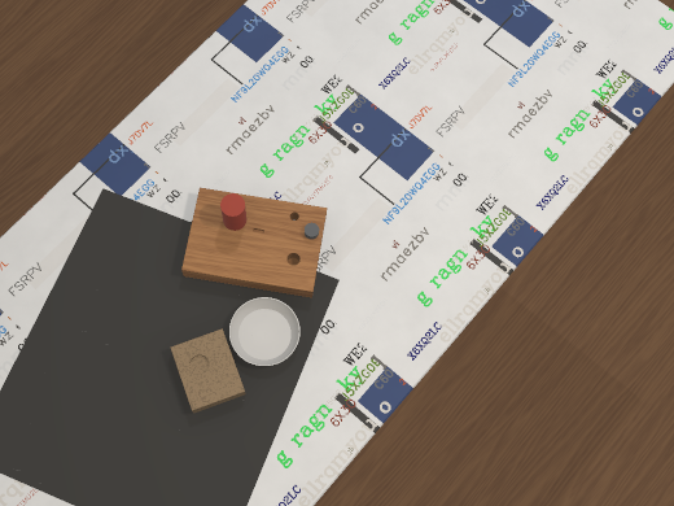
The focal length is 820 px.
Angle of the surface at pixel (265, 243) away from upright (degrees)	90°
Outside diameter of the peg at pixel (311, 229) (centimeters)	1.9 cm
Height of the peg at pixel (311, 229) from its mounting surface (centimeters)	1.0 cm
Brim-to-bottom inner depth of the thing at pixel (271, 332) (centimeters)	1.5 cm
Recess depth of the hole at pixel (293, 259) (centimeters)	1.9 cm
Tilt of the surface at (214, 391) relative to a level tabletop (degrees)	0°
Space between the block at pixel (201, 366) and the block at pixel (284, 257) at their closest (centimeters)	6.6 cm
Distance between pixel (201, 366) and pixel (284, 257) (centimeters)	17.6 cm
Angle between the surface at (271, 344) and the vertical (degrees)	90°
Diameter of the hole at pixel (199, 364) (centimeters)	2.5 cm
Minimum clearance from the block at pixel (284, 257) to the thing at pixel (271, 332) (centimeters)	1.4 cm
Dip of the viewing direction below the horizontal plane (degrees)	70°
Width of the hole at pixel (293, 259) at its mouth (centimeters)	1.8 cm
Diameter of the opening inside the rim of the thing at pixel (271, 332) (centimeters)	8.8 cm
